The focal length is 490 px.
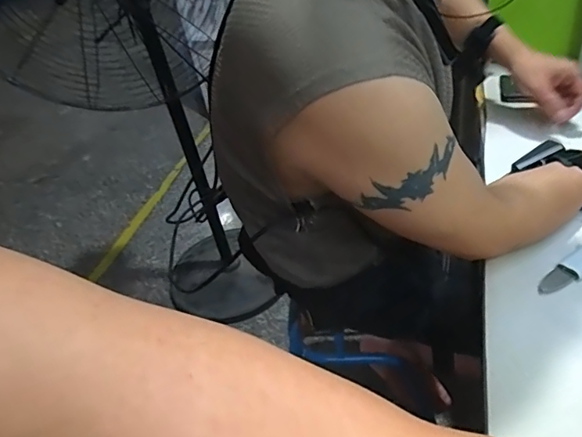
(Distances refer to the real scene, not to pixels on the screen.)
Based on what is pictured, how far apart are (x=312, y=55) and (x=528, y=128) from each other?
526 mm

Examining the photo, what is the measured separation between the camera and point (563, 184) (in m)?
0.546

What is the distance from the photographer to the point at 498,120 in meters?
0.778

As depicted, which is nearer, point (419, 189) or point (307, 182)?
point (419, 189)

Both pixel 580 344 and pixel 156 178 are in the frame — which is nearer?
pixel 580 344

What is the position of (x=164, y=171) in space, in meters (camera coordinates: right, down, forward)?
(-0.561, -0.208, 2.193)

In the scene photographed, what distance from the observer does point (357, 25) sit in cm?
36.5

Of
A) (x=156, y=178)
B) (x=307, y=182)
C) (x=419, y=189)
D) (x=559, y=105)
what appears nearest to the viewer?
(x=419, y=189)

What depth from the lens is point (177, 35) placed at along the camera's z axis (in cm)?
109.9

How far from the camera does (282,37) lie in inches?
15.21

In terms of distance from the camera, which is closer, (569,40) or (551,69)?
(551,69)

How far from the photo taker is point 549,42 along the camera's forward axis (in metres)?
0.919

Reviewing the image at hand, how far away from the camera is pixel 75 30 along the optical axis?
1036mm

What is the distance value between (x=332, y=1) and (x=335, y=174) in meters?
0.139

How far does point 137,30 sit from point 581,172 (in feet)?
2.981

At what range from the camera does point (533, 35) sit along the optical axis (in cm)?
92.2

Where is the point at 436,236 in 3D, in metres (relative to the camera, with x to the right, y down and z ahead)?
(0.145, 0.018, 0.479)

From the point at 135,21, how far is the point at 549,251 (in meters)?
0.919

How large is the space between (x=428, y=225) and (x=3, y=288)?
0.371 m

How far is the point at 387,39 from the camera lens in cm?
36.7

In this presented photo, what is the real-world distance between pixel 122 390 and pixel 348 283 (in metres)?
0.577

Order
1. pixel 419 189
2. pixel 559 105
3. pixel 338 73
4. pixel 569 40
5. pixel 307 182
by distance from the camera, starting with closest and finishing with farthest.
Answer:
1. pixel 338 73
2. pixel 419 189
3. pixel 307 182
4. pixel 559 105
5. pixel 569 40

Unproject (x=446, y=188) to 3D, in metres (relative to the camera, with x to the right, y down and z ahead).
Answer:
(0.142, -0.028, 0.439)
